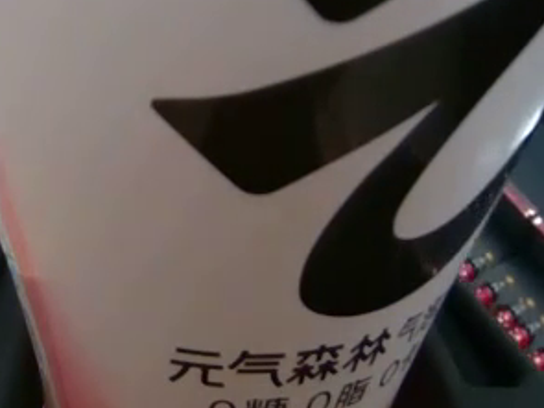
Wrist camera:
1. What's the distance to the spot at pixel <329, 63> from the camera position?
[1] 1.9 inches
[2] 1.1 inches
[1]
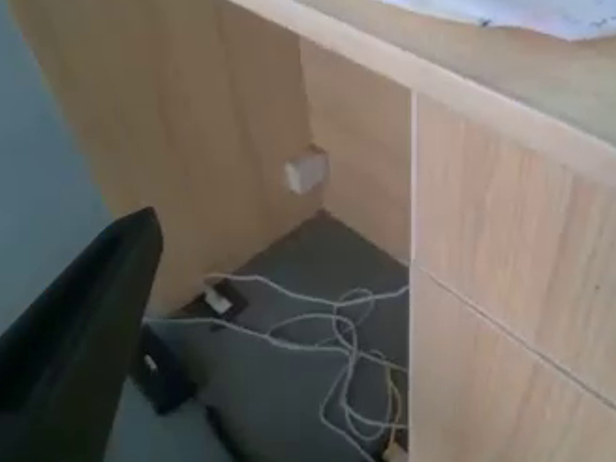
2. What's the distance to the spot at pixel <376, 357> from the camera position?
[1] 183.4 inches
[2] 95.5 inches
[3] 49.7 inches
[3]
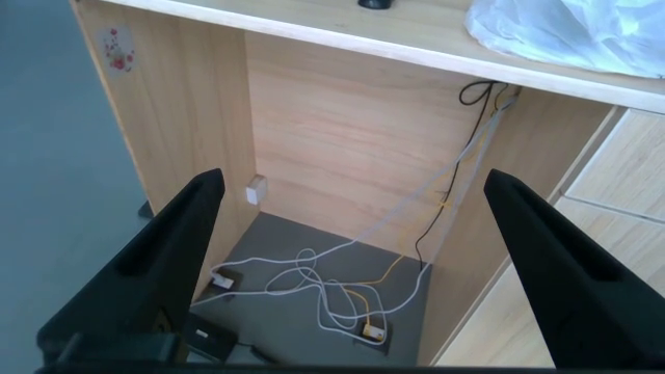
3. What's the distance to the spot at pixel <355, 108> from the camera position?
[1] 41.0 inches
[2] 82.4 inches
[1]
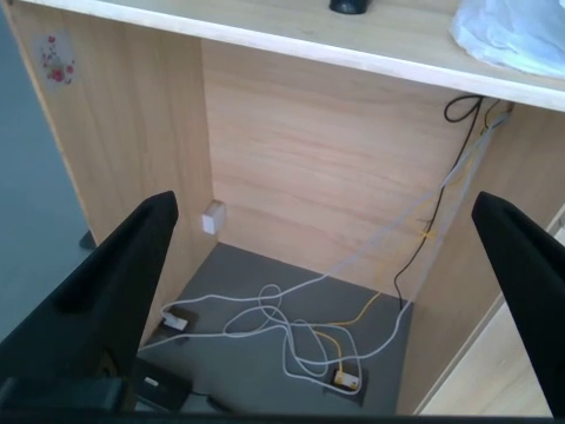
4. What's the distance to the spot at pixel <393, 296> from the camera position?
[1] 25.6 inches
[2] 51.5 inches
[2]
